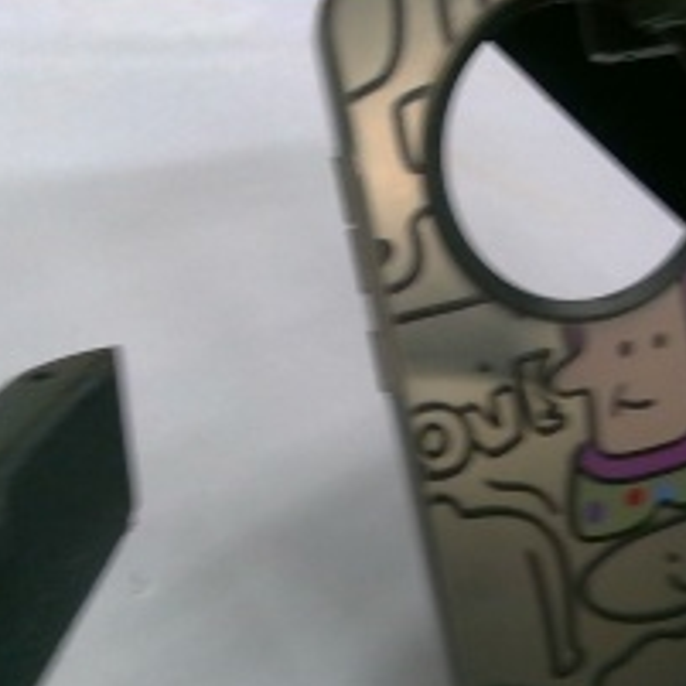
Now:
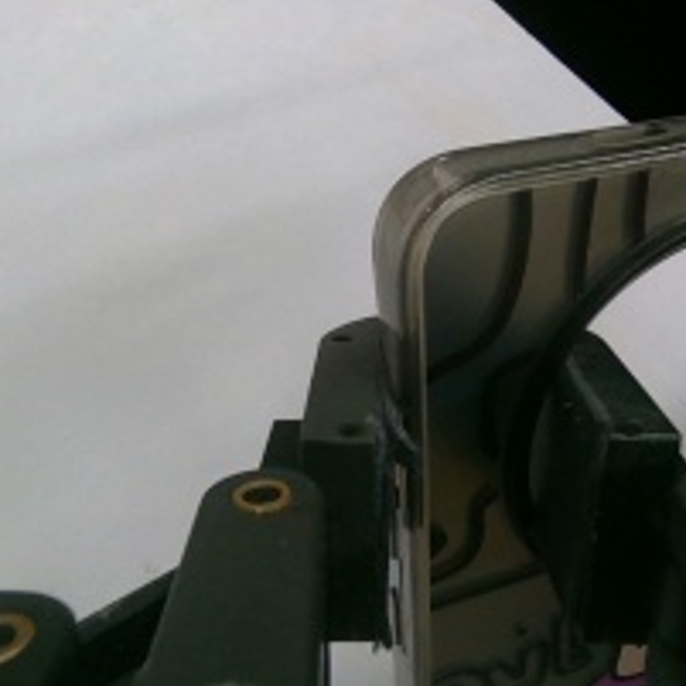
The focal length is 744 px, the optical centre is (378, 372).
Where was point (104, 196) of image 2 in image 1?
[123, 191]
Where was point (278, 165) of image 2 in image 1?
[303, 184]
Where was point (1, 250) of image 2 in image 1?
[10, 230]
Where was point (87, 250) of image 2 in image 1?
[101, 241]
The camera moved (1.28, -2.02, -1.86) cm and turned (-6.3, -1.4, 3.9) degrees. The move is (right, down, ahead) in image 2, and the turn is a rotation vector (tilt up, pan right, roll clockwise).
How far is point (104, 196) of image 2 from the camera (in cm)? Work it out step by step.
Match in image 1: (123, 191)
Lens distortion: small
Corrected for the turn = (123, 191) rotated by (6.3, 1.4, -3.9) degrees = (121, 121)
Parallax in y = 121 - 196 = -75 px
Pixels from centre = 121 - 372 = -251 px
Depth = (focal length · move down - pixels from centre · move ahead) / parallax = (744 · (-2.02) - (-251) · (-1.86)) / (-75) = (-1502.88 - 466.86) / (-75) = -1969.74 / (-75) = 26.3 cm
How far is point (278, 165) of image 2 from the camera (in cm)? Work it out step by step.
Match in image 1: (303, 184)
Lens distortion: small
Corrected for the turn = (303, 184) rotated by (6.3, 1.4, -3.9) degrees = (303, 100)
Parallax in y = 100 - 165 = -65 px
Pixels from centre = 100 - 372 = -272 px
Depth = (focal length · move down - pixels from centre · move ahead) / parallax = (744 · (-2.02) - (-272) · (-1.86)) / (-65) = (-1502.88 - 505.92) / (-65) = -2008.8 / (-65) = 30.9 cm
